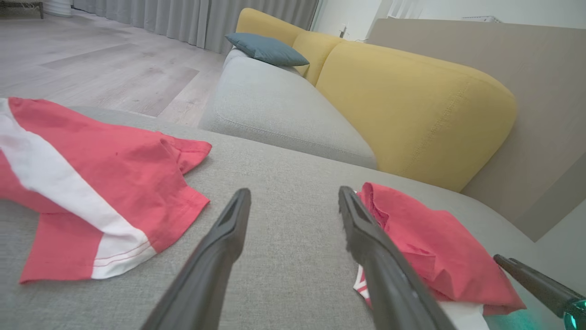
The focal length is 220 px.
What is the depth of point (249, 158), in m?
0.360
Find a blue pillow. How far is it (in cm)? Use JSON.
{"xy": [261, 47], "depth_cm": 149.9}
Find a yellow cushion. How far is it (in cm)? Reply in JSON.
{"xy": [430, 110], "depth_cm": 64.1}
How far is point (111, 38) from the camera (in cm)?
204.0
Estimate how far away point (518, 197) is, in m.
0.651
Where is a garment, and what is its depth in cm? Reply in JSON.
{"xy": [92, 171], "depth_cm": 18.6}
